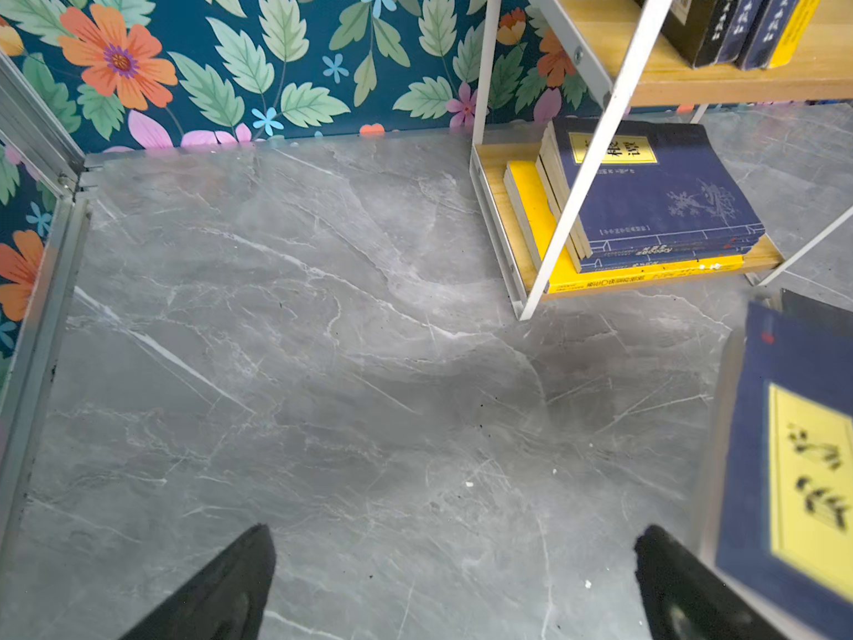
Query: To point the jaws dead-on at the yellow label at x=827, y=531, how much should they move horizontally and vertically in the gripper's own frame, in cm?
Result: The gripper should go 12.2 cm to the right and 2.2 cm down.
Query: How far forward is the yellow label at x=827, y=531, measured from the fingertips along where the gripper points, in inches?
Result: 0.8 in ahead.
